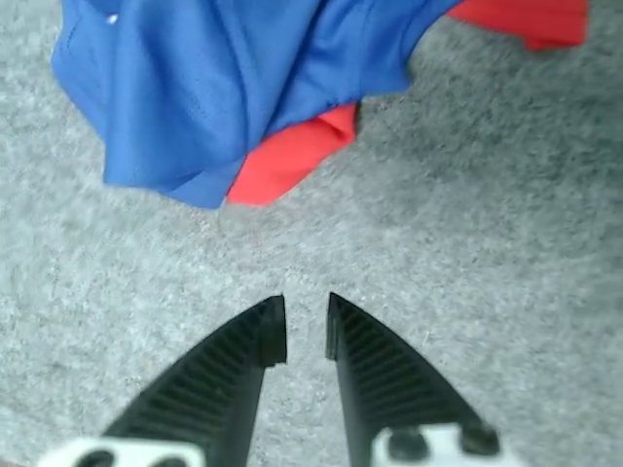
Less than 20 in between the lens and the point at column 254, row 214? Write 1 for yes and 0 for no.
1

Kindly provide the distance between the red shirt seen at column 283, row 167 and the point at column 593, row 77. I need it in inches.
Roughly 5.0 in

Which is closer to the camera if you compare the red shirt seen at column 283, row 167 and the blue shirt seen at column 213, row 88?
The blue shirt

